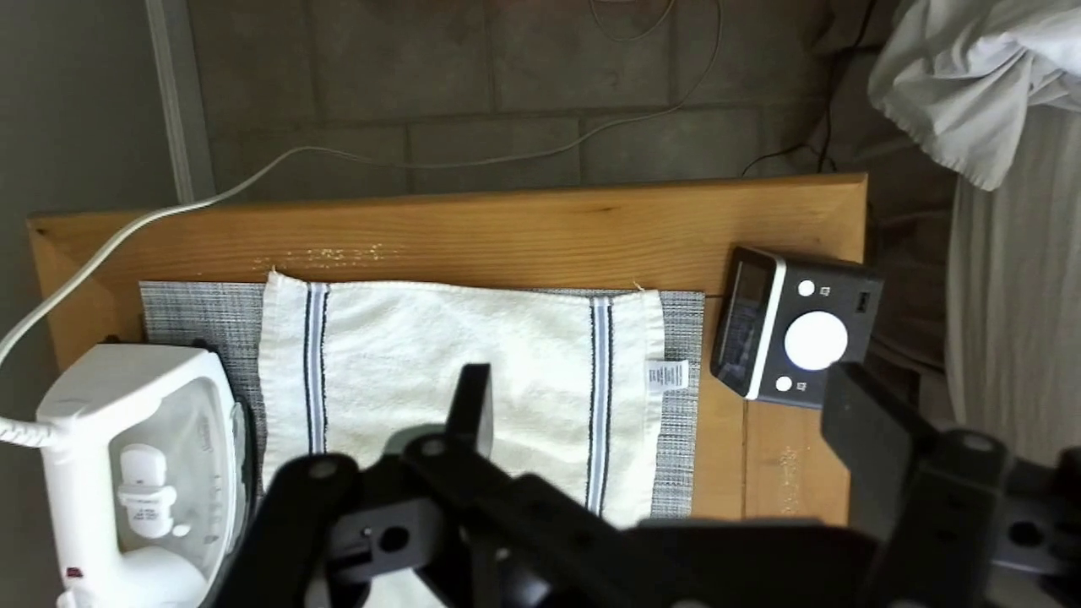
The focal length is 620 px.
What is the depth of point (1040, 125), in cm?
58.6
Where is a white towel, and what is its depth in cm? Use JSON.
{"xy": [369, 344], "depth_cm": 49.5}
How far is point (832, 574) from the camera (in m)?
0.086
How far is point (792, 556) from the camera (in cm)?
8.9
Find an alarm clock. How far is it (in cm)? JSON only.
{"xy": [801, 306], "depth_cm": 40.4}
